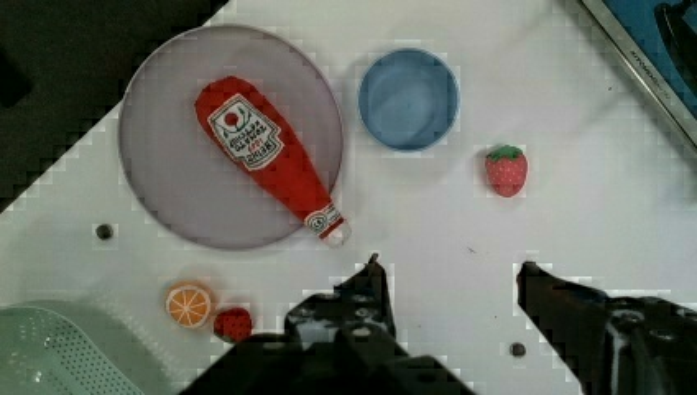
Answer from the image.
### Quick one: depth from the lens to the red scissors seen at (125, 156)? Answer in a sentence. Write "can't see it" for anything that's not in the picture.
can't see it

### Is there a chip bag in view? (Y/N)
N

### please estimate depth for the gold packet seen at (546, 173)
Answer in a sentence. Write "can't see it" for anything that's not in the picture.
can't see it

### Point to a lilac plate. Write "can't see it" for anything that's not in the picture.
(163, 190)

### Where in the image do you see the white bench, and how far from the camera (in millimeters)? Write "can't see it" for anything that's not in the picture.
(426, 214), 573 millimeters

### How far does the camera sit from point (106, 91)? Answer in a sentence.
Point (106, 91) sits about 1095 millimeters away.

